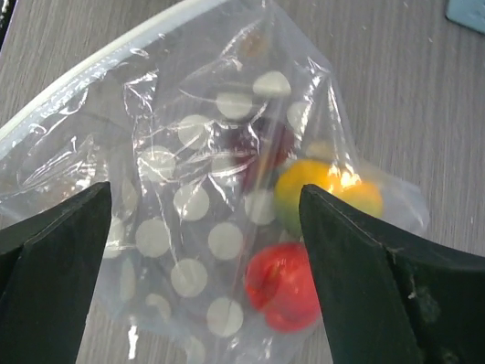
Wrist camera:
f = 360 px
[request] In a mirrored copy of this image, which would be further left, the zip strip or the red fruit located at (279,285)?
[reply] the red fruit
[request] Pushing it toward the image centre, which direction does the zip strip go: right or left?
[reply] right
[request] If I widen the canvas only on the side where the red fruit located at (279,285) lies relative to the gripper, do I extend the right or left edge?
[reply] right
